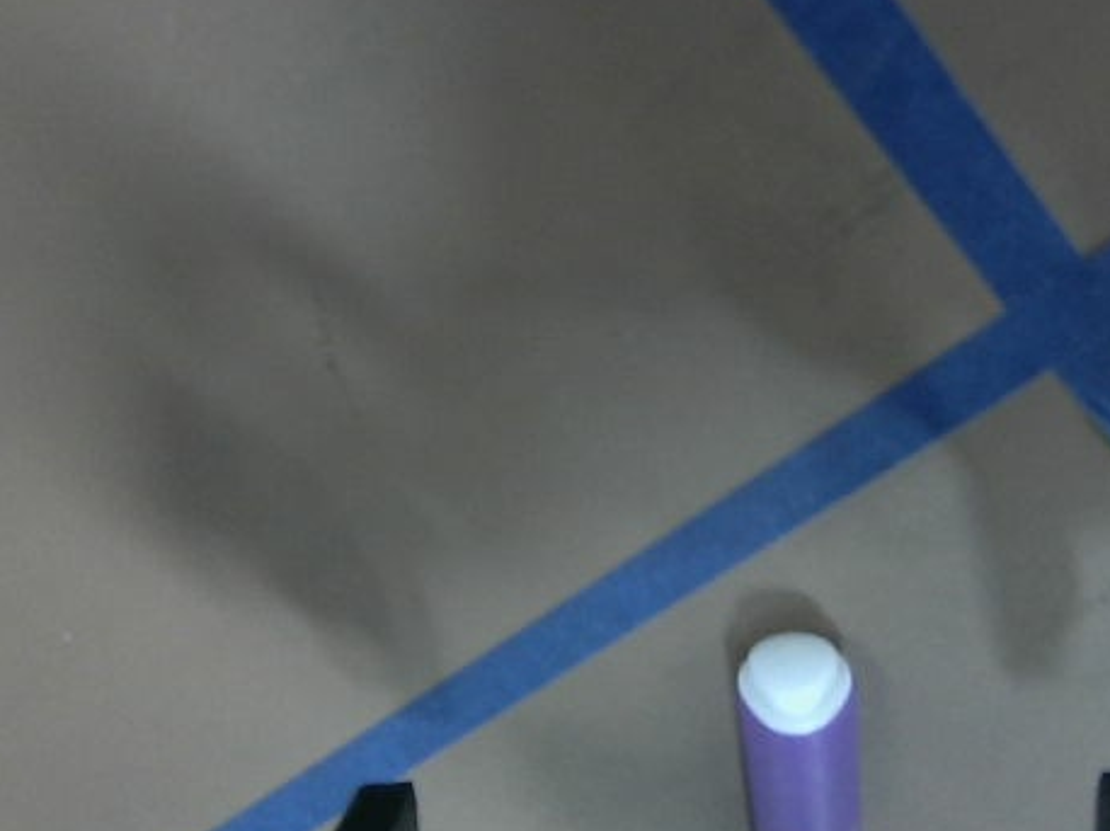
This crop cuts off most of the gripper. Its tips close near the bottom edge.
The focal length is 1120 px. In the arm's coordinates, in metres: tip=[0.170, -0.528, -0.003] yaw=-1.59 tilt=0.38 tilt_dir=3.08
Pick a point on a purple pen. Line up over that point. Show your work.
Purple pen: at (793, 679)
Spot straight below the gripper: (750, 802)
Error right in the picture ~ 0.006 m
Error up in the picture ~ 0.023 m
Picture right, in the arm's axes = (cos(yaw), sin(yaw)) = (cos(-1.59), sin(-1.59)) = (-0.019, -1.000)
Picture up, in the arm's axes = (-sin(yaw), cos(yaw)) = (1.000, -0.019)
Move = error right * picture right + error up * picture up = 0.006 * (-0.019, -1.000) + 0.023 * (1.000, -0.019) = (0.023, -0.006) m
New position = tip + move = (0.170, -0.528) + (0.023, -0.006) = (0.193, -0.534) m
Distance to move = sqrt(0.023**2 + (-0.006)**2) = 0.024 m
Lined up already (within 0.02 m)? 0.024 >= 0.02, so no
